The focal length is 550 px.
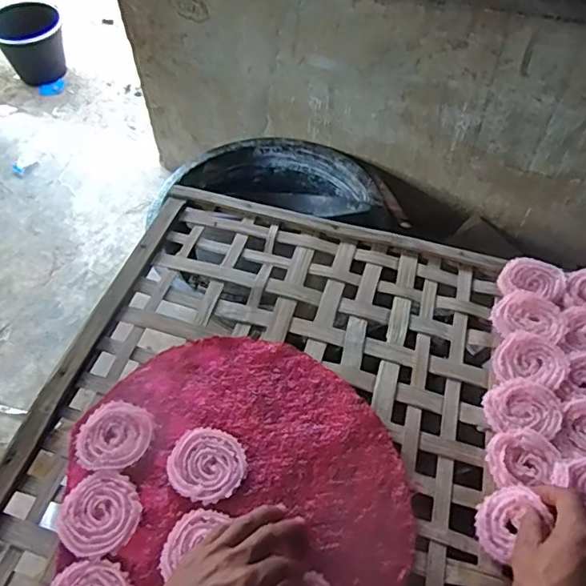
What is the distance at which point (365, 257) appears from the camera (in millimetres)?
697

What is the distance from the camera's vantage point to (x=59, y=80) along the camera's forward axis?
239.3 centimetres

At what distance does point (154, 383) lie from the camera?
59.9 centimetres

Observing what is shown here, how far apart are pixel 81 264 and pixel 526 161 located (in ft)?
4.61

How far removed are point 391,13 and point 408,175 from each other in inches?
18.82

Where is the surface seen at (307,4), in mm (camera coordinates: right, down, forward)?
(37, -728, 1377)

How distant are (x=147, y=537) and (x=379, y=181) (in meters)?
1.39

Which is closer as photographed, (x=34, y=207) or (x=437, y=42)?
(x=437, y=42)

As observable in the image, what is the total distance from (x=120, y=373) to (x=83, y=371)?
0.04m

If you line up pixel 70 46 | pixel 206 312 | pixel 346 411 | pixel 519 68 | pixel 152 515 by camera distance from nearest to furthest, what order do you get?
pixel 152 515, pixel 346 411, pixel 206 312, pixel 519 68, pixel 70 46

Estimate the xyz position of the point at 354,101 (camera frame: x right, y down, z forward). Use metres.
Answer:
(0.172, -0.537, 1.530)

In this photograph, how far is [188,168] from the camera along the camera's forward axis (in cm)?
166.0

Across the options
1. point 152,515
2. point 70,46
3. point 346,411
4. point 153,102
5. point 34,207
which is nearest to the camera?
point 152,515

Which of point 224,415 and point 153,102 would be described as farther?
point 153,102

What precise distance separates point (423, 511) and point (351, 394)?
13.6cm

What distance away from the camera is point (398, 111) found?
1515 millimetres

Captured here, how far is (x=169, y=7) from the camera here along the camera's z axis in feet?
4.92

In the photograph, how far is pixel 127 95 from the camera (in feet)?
7.34

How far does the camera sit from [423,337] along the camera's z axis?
0.63 metres

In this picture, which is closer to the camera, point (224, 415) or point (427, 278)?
point (224, 415)

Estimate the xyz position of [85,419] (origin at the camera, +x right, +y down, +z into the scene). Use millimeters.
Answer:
(-217, 132, 570)

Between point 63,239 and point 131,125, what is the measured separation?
1.862 ft

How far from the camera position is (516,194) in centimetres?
161.3
